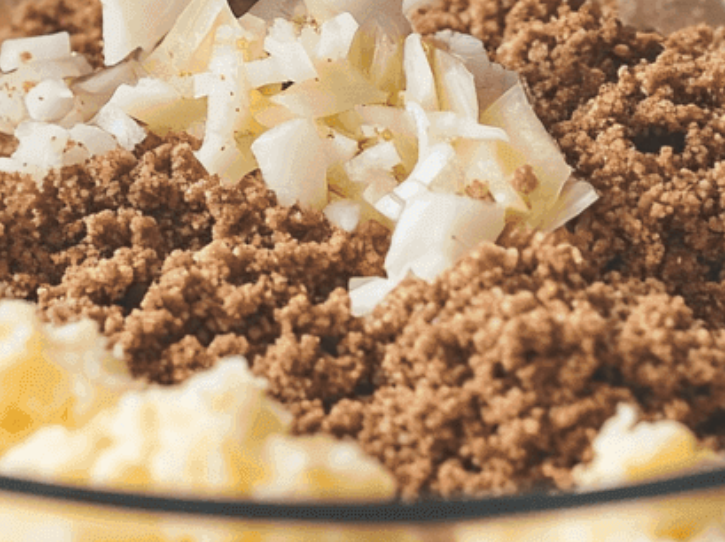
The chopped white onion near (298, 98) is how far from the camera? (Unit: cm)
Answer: 51.0cm
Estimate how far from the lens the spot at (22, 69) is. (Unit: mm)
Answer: 546mm
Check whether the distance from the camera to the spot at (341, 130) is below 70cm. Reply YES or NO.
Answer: YES
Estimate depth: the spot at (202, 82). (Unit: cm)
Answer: 52.1cm
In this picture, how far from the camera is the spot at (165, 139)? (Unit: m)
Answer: 0.518m
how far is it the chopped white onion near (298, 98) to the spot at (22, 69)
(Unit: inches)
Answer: 2.4in
